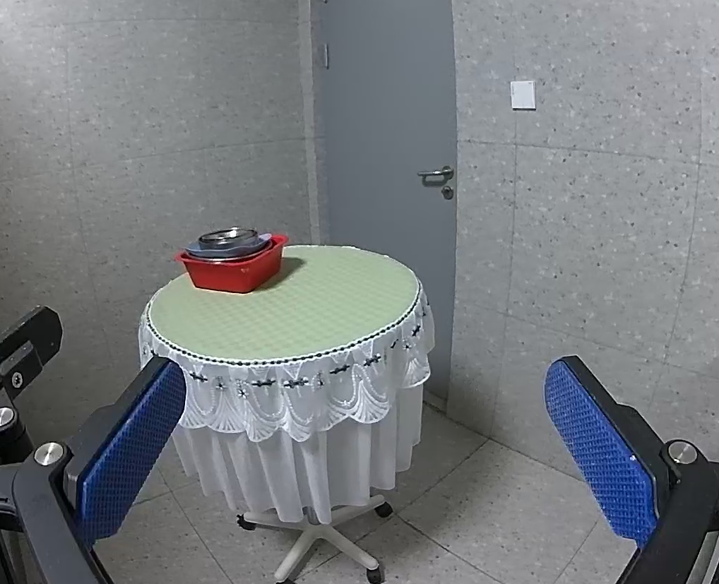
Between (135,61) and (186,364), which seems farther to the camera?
(135,61)

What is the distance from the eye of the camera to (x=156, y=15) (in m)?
1.238

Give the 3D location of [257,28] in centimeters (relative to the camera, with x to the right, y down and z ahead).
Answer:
(-42.9, -106.0, 150.1)

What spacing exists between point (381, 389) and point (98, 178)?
1319mm

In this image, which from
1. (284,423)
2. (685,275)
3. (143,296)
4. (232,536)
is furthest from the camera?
(143,296)

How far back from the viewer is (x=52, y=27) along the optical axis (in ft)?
3.325

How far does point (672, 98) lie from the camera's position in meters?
0.698

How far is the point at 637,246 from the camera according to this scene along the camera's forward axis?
0.891 metres

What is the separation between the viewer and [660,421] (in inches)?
36.63

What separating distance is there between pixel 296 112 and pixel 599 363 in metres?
1.502

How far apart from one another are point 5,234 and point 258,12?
1.315m

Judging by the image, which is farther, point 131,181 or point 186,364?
point 131,181

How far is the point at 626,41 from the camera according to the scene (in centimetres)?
72.9

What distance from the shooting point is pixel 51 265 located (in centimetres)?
127.1

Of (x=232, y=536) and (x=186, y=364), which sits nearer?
(x=186, y=364)

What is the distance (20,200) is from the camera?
3.743ft

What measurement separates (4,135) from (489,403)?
1.909 m

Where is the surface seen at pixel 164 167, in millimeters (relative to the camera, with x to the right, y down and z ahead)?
(-731, -446, 1449)

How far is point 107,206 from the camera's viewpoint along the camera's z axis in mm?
1355

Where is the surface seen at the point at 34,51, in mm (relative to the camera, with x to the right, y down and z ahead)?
(-1140, -780, 1006)

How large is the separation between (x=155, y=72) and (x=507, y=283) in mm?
1426

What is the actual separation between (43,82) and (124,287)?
0.820 meters

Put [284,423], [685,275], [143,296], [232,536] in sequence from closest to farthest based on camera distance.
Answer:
[284,423] → [685,275] → [232,536] → [143,296]
